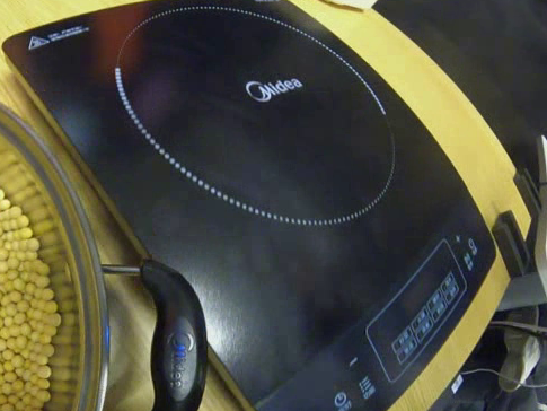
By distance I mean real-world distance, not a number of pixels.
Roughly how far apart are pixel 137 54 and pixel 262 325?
0.623 feet

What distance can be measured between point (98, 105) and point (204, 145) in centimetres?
6.2

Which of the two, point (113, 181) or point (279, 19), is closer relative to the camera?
point (113, 181)

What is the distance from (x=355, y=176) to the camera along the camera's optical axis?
0.742 feet

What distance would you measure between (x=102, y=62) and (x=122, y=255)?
0.435 ft

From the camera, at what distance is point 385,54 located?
0.401 metres

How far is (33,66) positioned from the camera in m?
0.166

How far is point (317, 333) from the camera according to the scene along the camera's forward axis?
175 millimetres

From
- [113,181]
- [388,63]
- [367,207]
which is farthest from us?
[388,63]

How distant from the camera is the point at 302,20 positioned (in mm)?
287

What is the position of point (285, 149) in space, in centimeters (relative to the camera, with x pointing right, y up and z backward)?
(0.9, 3.7, -21.0)

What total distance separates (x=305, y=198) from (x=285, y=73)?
10.6 centimetres

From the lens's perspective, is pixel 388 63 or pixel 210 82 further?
pixel 388 63

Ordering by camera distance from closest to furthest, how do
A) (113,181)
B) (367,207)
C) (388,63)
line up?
(113,181), (367,207), (388,63)

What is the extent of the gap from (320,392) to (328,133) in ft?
0.560

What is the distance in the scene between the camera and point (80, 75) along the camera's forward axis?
0.175 meters

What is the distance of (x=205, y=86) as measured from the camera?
0.206 metres

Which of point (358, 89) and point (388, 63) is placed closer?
point (358, 89)

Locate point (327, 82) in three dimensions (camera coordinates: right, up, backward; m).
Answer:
(0.047, 0.102, -0.256)

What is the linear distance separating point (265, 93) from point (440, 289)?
18.1 cm

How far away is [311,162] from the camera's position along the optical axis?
0.704 ft

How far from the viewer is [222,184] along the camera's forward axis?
0.182 m

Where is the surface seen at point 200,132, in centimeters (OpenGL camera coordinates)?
(-3.7, 4.5, -19.0)
